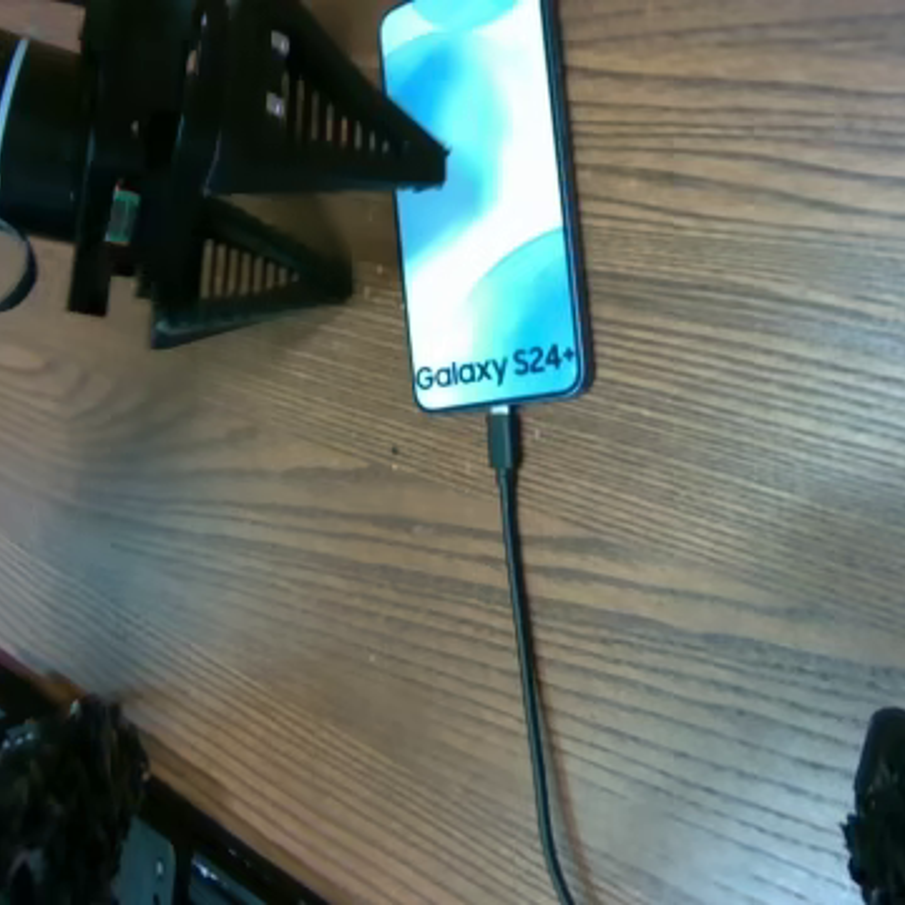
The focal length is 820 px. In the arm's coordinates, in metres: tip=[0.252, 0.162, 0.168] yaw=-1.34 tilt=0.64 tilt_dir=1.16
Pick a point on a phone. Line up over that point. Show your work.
Phone: pixel (471, 51)
Going straight down, the gripper lands at: (811, 533)
Error right in the image ≈ -0.119 m
Error up in the image ≈ 0.166 m
Image right, in the arm's axes = (cos(yaw), sin(yaw)) = (cos(-1.34), sin(-1.34)) = (0.229, -0.973)
Image up, in the arm's axes = (-sin(yaw), cos(yaw)) = (0.973, 0.229)
Move = error right · image right + error up · image up = -0.119 · (0.229, -0.973) + 0.166 · (0.973, 0.229) = (0.134, 0.154) m
Target = tip + move = (0.252, 0.162) + (0.134, 0.154) = (0.386, 0.316) m
Distance to move = √(0.134² + 0.154²) = 0.204 m
Lined up already (within 0.02 m)? 0.204 ≥ 0.02, so no
